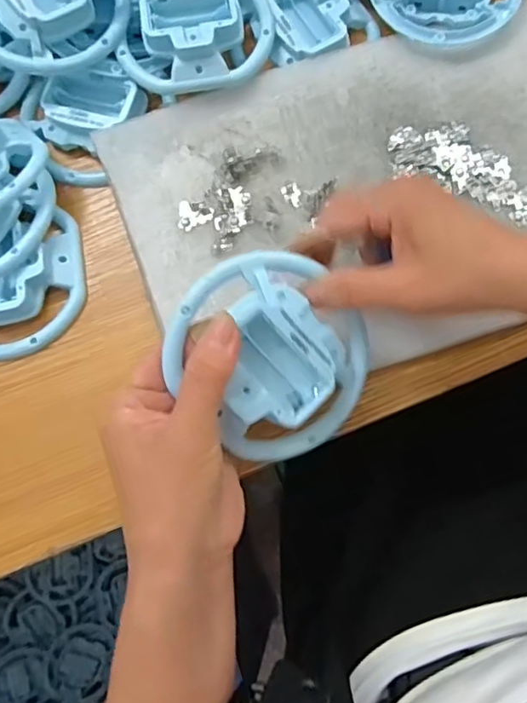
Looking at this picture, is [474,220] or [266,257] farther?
[266,257]

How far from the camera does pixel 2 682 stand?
92.1 centimetres

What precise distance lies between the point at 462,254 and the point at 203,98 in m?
0.214

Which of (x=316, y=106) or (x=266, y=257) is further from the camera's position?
(x=316, y=106)

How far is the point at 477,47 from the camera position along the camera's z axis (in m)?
0.368

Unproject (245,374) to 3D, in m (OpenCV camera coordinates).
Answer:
(-0.008, 0.011, 0.290)

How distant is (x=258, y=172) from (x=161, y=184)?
0.063 metres

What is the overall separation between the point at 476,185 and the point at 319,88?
121 millimetres

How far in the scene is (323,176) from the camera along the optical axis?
368 mm

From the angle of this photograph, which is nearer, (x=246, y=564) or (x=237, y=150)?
(x=246, y=564)

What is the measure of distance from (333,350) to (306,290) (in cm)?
3.4

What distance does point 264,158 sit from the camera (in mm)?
371

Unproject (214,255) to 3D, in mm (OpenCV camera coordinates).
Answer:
(-30, -60, 365)

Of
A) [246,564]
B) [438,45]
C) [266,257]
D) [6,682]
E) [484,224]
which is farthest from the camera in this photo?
[6,682]

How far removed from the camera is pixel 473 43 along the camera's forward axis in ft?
1.202

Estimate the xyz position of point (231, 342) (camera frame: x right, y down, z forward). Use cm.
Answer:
(-1.4, -0.5, 27.2)

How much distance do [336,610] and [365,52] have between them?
36.6cm

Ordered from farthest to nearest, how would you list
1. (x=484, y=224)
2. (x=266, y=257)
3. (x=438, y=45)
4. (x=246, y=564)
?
(x=438, y=45) > (x=246, y=564) > (x=266, y=257) > (x=484, y=224)

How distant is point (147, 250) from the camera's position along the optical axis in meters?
0.370

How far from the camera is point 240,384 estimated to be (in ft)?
0.949

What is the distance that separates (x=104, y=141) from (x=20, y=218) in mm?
71

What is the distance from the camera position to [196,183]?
37.6 centimetres

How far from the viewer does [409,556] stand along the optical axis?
408 mm
